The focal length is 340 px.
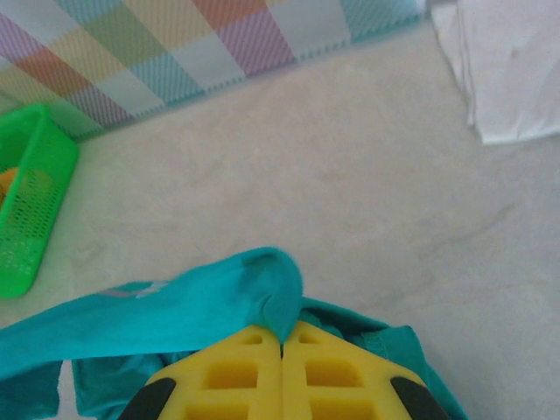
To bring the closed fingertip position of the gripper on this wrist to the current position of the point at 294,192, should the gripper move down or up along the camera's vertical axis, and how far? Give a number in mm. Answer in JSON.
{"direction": "up", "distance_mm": 57}

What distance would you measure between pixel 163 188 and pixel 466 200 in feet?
1.344

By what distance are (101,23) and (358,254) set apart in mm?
479

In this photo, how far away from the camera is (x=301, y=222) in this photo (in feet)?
1.293

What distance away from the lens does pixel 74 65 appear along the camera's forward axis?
1.844 ft

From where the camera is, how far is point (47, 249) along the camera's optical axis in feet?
1.994

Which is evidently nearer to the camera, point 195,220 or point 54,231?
point 195,220

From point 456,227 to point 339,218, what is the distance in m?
0.115

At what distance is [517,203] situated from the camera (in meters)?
0.302

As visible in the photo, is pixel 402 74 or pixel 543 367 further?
pixel 402 74

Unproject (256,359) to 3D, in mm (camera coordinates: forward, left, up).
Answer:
(71, 4, -31)

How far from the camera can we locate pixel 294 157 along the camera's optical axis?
434mm

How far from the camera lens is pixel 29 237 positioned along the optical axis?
1.884 feet

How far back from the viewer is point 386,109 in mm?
400

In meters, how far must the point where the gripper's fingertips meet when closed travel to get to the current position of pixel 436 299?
0.256

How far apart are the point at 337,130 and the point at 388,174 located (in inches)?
3.59

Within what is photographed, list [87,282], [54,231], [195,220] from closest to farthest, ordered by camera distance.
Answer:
1. [195,220]
2. [87,282]
3. [54,231]

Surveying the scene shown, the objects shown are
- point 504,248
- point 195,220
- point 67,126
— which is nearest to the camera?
point 504,248

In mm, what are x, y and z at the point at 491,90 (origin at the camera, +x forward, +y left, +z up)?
(334, -211, 118)

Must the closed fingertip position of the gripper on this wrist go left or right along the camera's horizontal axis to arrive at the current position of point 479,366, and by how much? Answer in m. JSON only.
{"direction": "right", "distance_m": 0.161}

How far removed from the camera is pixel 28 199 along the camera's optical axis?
56.9cm

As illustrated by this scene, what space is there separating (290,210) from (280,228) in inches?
0.97

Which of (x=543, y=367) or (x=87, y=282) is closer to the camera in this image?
(x=543, y=367)

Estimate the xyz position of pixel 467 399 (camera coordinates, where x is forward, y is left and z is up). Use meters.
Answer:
(0.266, -0.150, -0.147)

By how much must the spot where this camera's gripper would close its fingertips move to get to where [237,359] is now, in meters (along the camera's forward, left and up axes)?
(-0.021, 0.010, 0.004)

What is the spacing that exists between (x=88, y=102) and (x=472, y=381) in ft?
2.360

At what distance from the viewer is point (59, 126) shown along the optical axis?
719 millimetres
